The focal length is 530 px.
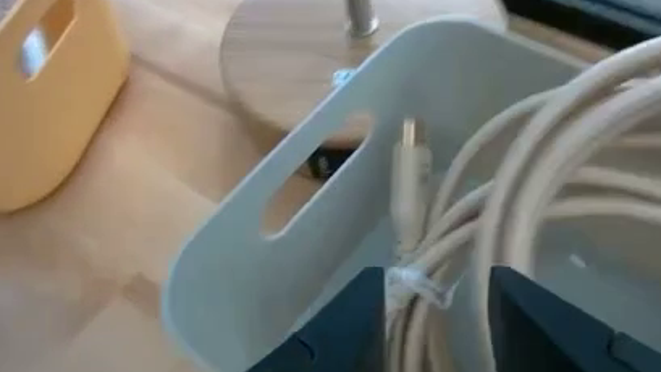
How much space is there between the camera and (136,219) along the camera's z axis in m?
0.259

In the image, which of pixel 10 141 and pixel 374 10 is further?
pixel 374 10

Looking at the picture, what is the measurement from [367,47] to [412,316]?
13.5 centimetres

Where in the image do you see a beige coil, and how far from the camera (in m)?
(660, 194), 0.142 m

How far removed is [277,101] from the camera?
241mm

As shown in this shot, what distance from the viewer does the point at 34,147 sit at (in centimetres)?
25.1

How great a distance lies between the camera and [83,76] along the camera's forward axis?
0.882ft

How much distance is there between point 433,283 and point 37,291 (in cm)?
17.9

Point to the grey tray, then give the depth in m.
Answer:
(256,267), 0.172 m

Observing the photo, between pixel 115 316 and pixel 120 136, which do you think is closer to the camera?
pixel 115 316

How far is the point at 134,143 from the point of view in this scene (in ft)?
0.942

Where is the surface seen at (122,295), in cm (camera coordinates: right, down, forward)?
(-8.9, 4.7, 23.7)

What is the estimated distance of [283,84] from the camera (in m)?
0.246

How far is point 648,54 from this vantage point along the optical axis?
0.132 m

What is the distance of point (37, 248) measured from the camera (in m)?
0.258

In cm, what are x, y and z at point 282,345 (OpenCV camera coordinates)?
(-0.7, 2.2, 7.3)

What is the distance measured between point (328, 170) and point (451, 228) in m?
0.084

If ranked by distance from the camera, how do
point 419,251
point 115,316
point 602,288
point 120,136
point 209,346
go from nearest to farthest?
point 209,346 → point 419,251 → point 602,288 → point 115,316 → point 120,136

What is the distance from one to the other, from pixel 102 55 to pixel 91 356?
14.8 cm
